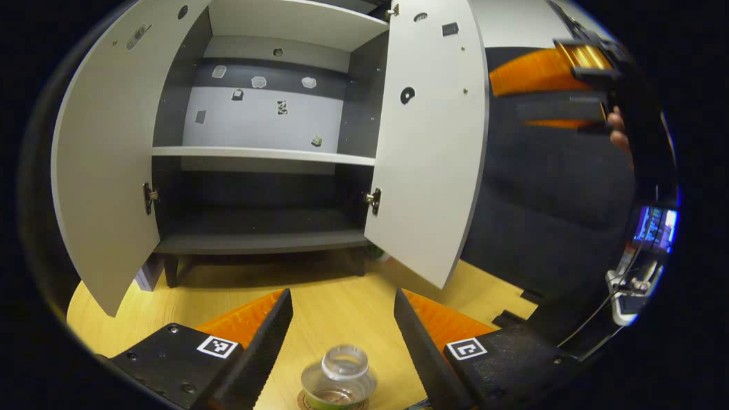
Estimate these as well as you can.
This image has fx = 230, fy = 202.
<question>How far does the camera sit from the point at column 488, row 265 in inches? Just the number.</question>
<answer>49</answer>
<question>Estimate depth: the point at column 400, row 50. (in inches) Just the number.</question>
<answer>15</answer>
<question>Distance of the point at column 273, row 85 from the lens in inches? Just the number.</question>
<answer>21</answer>
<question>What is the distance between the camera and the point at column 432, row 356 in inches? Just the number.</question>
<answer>3</answer>
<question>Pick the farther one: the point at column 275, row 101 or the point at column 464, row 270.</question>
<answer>point at column 464, row 270</answer>
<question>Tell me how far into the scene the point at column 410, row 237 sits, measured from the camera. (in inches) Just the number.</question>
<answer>15</answer>
